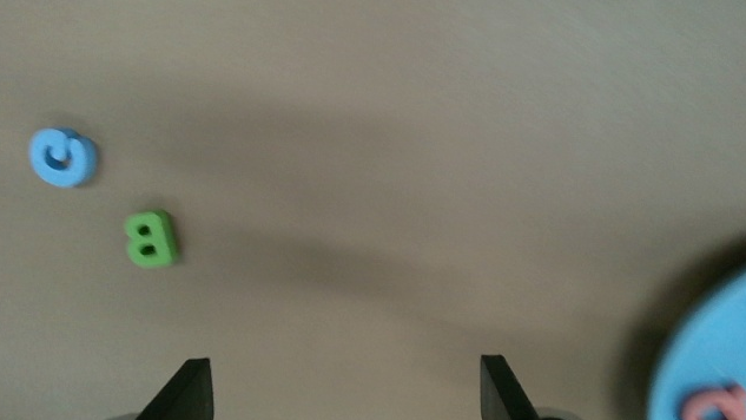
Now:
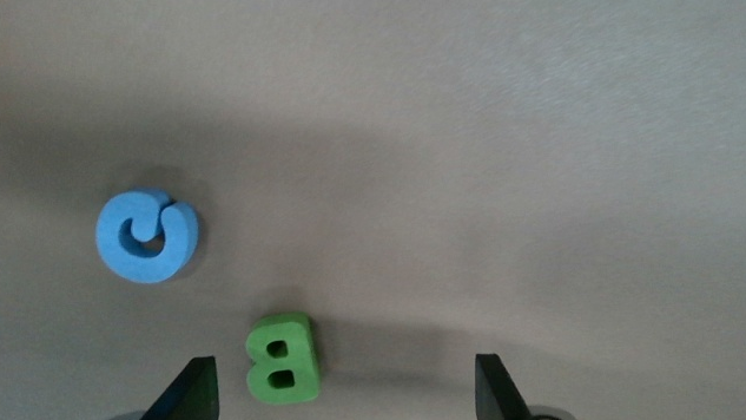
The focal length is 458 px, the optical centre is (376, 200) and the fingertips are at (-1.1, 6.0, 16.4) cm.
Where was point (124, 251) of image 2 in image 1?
[45, 165]
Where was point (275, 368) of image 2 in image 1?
[143, 242]
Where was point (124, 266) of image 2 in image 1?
[46, 175]
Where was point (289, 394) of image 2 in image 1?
[152, 261]
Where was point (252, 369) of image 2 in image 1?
[128, 242]
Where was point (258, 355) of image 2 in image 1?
[132, 233]
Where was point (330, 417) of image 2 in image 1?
[185, 280]
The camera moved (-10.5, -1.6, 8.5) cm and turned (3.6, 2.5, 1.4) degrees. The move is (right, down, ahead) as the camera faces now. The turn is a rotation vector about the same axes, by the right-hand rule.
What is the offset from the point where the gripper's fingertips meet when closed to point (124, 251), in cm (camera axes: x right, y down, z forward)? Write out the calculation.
Same point in image 1: (45, 165)
Lens distortion: small
Without the rotation = (45, 165) rotated by (-3.6, -2.5, -1.4) degrees = (14, 202)
Shift in x = 14 - 124 = -110 px
Pixels from centre = 14 - 376 = -362 px
Depth = (focal length * move right - pixels from centre * move ahead) / shift = (458 * (-10.5) - (-362) * 8.5) / (-110) = (-4809 - (-3077)) / (-110) = -1732 / (-110) = 15.7 cm
Right of the camera = (x - centre x) * depth / focal length = (124 - 376) * 15.7 / 458 = -8.6 cm
Down from the camera = (y - centre y) * depth / focal length = (251 - 200) * 15.7 / 458 = 1.7 cm
Offset = (right, down, depth) - fingertips = (-8.6, 1.7, 15.7) - (-1.1, 6.0, 16.4) = (-7.5, -4.3, -0.7) cm
Is that point where the fingertips would close? no
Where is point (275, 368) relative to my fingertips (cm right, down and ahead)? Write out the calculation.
Same point in image 1: (143, 242)
Lens distortion: small
Without the rotation = (143, 242) rotated by (-3.6, -2.5, -1.4) degrees = (117, 279)
Shift in x = 117 - 275 = -158 px
Pixels from centre = 117 - 376 = -259 px
Depth = (focal length * move right - pixels from centre * move ahead) / shift = (458 * (-10.5) - (-259) * 8.5) / (-158) = (-4809 - (-2201.5)) / (-158) = -2607.5 / (-158) = 16.5 cm
Right of the camera = (x - centre x) * depth / focal length = (275 - 376) * 16.5 / 458 = -3.6 cm
Down from the camera = (y - centre y) * depth / focal length = (368 - 200) * 16.5 / 458 = 6.1 cm
Offset = (right, down, depth) - fingertips = (-3.6, 6.1, 16.5) - (-1.1, 6.0, 16.4) = (-2.5, 0.1, 0.1) cm
Is that point where the fingertips would close? maybe
